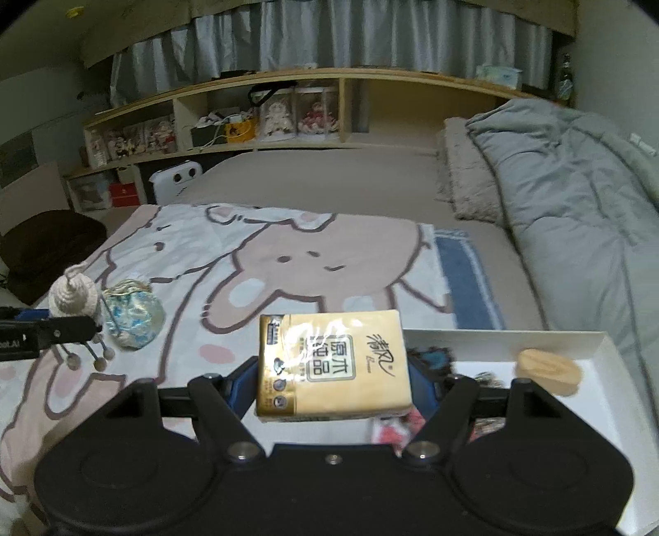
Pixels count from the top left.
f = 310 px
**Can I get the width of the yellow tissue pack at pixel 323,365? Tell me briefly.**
Probably around 6.3 cm.

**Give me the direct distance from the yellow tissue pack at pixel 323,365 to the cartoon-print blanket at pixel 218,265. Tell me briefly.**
They're about 42.9 cm apart.

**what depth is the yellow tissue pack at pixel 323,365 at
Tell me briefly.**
It's roughly 12.4 cm from the lens.

